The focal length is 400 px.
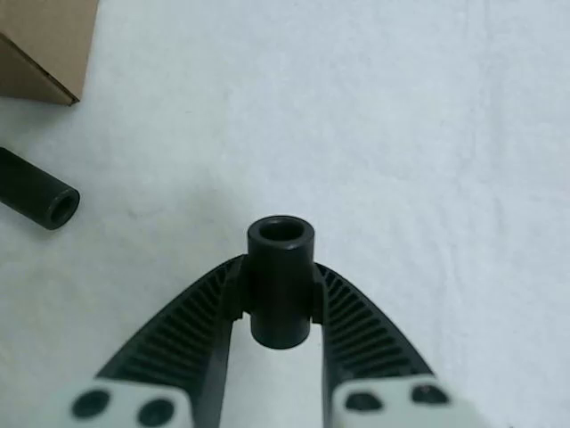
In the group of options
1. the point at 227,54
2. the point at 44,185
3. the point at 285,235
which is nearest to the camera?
the point at 285,235

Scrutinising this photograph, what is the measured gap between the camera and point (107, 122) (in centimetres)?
16.9

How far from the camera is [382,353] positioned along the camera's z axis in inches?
3.55

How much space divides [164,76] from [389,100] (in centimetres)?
9.7

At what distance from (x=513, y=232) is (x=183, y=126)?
14.4 cm

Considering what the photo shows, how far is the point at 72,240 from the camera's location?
6.42 inches

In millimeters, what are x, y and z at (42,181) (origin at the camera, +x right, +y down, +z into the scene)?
(-95, -12, 152)

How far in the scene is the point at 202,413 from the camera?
3.12 inches

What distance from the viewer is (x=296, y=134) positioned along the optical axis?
171 millimetres

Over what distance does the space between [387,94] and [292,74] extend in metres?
0.042

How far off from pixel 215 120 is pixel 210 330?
10.1 centimetres

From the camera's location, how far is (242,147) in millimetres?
170

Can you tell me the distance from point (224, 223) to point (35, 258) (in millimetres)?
77

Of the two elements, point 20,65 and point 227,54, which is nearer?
point 20,65

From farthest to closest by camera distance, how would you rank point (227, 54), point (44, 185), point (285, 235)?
point (227, 54), point (44, 185), point (285, 235)

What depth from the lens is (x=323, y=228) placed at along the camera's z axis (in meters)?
0.166

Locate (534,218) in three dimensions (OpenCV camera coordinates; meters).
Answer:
(0.100, 0.002, 0.168)

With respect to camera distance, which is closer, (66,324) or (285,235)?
(285,235)

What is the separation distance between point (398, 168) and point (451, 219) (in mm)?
30

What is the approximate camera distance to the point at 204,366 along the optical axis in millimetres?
86

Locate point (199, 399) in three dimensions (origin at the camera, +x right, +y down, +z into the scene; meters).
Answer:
(-0.018, 0.036, 0.079)

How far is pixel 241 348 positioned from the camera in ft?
0.523
